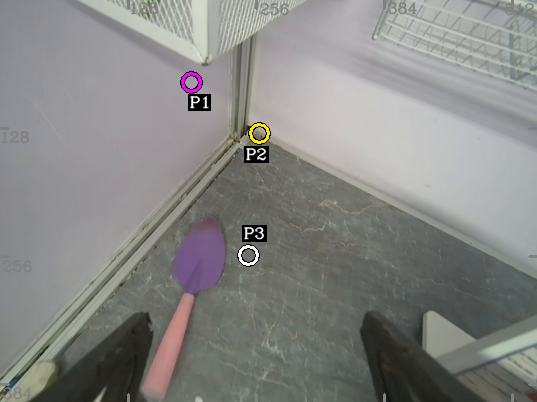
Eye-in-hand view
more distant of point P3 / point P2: Point P2.
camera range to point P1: 351 mm.
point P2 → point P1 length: 197 mm.
